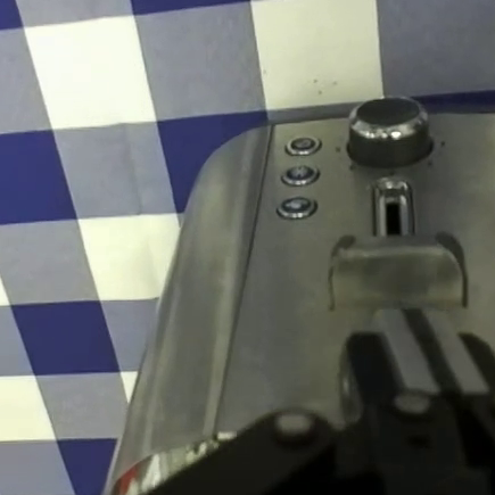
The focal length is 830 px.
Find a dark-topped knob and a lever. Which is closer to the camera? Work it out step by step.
Dark-topped knob: pixel (389, 131), depth ~ 24.8 cm
Lever: pixel (398, 274), depth ~ 19.4 cm
Comparison: 19.4 < 24.8
Closer to the camera: lever
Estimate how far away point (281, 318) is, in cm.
20.8
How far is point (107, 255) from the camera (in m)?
0.36
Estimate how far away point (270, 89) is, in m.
0.31
